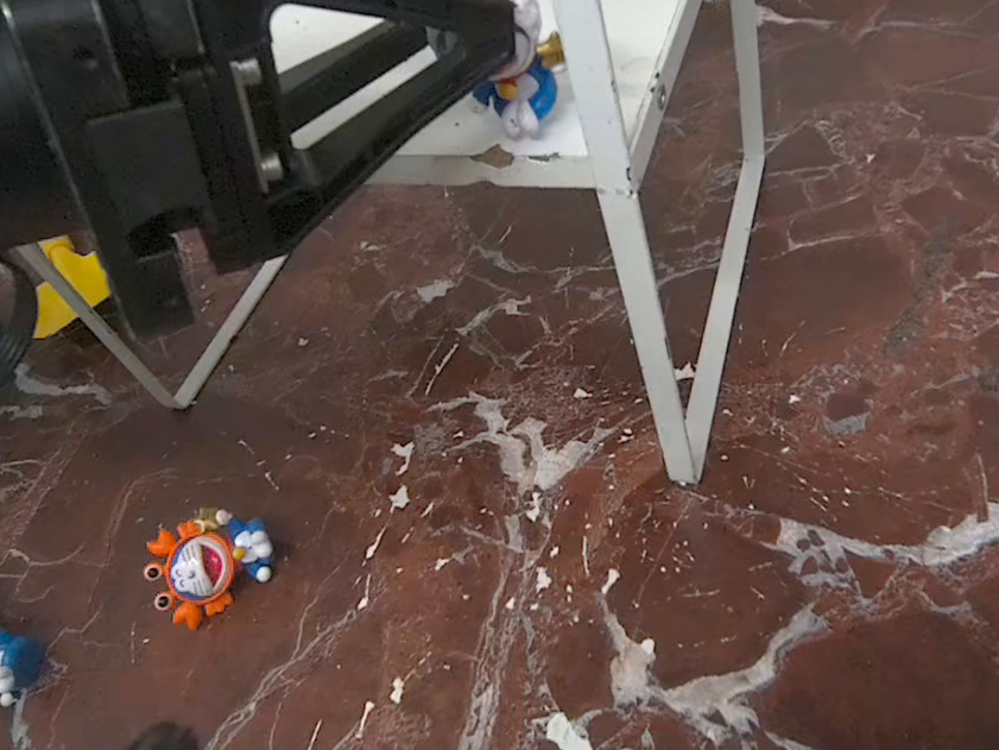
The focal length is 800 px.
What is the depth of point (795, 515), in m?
0.322
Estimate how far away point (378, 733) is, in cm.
30.4
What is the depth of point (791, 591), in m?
0.303
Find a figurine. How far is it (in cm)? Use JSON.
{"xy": [207, 553], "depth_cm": 34.7}
